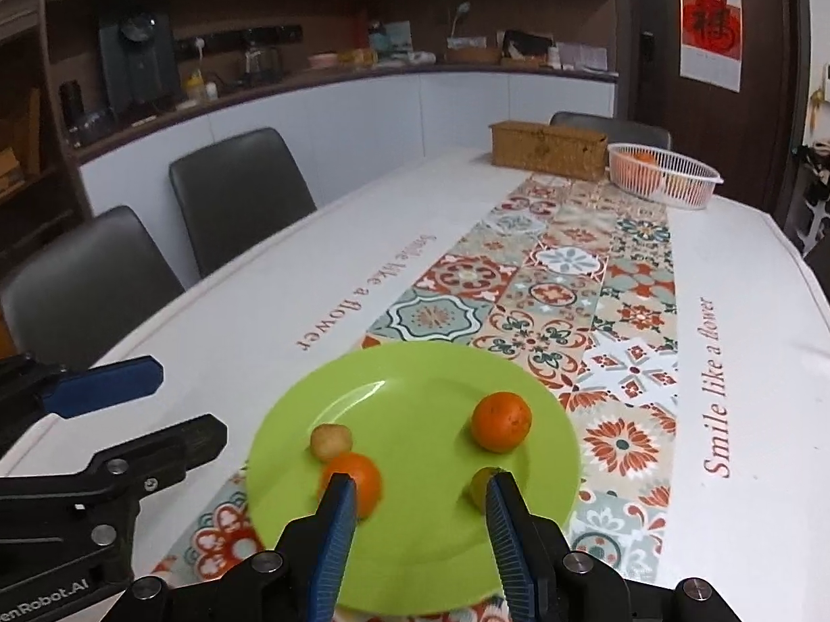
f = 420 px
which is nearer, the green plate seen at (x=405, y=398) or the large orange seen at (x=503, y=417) The large orange sits closer.
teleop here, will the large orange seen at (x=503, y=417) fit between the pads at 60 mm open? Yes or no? Yes.
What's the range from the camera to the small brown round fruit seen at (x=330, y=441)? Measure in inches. 10.5 in from the camera.
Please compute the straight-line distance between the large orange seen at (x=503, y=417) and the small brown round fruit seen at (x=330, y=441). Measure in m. 0.112 m or so.
